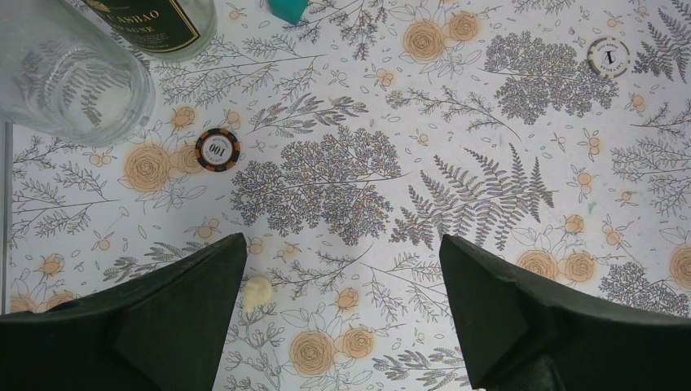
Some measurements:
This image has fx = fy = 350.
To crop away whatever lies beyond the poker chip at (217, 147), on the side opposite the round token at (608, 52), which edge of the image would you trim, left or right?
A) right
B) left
B) left
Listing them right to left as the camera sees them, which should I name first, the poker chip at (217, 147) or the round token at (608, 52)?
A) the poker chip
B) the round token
B) the round token
